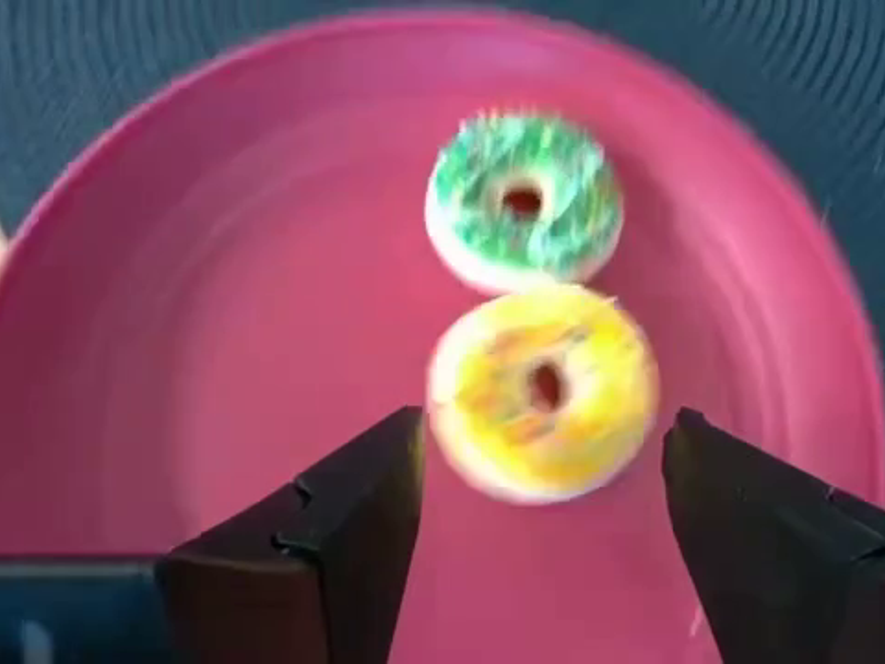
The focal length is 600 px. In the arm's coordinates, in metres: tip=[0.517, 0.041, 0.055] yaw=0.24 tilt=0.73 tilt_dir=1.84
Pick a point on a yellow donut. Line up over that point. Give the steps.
Yellow donut: pixel (542, 366)
Where the gripper would land: (553, 449)
Offset right in the picture ≈ -0.001 m
Offset up in the picture ≈ 0.018 m
Picture right, in the arm's axes = (cos(yaw), sin(yaw)) = (cos(0.24), sin(0.24)) = (0.971, 0.238)
Picture up, in the arm's axes = (-sin(yaw), cos(yaw)) = (-0.238, 0.971)
Move = offset right * picture right + offset up * picture up = -0.001 * (0.971, 0.238) + 0.018 * (-0.238, 0.971) = (-0.005, 0.017) m
Goal = tip + move = (0.517, 0.041) + (-0.005, 0.017) = (0.512, 0.058) m
Distance to move = sqrt((-0.005)^2 + 0.017^2) = 0.018 m
Already lined up (within 0.02 m)? 0.018 < 0.02, so yes
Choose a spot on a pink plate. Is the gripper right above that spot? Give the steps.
Pink plate: pixel (227, 297)
Where the gripper would land: (553, 449)
Offset right in the picture ≈ -0.075 m
Offset up in the picture ≈ 0.038 m
Picture right, in the arm's axes = (cos(yaw), sin(yaw)) = (cos(0.24), sin(0.24)) = (0.971, 0.238)
Picture up, in the arm's axes = (-sin(yaw), cos(yaw)) = (-0.238, 0.971)
Move = offset right * picture right + offset up * picture up = -0.075 * (0.971, 0.238) + 0.038 * (-0.238, 0.971) = (-0.082, 0.019) m
Goal = tip + move = (0.517, 0.041) + (-0.082, 0.019) = (0.435, 0.060) m
Distance to move = sqrt((-0.082)^2 + 0.019^2) = 0.084 m
Lined up (within 0.02 m)? 0.084 >= 0.02, so no
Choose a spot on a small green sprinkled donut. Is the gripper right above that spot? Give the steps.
Small green sprinkled donut: pixel (522, 192)
Where the gripper would land: (553, 449)
Offset right in the picture ≈ -0.005 m
Offset up in the picture ≈ 0.060 m
Picture right, in the arm's axes = (cos(yaw), sin(yaw)) = (cos(0.24), sin(0.24)) = (0.971, 0.238)
Picture up, in the arm's axes = (-sin(yaw), cos(yaw)) = (-0.238, 0.971)
Move = offset right * picture right + offset up * picture up = -0.005 * (0.971, 0.238) + 0.060 * (-0.238, 0.971) = (-0.019, 0.057) m
Goal = tip + move = (0.517, 0.041) + (-0.019, 0.057) = (0.498, 0.098) m
Distance to move = sqrt((-0.019)^2 + 0.057^2) = 0.060 m
Lined up (within 0.02 m)? 0.060 >= 0.02, so no
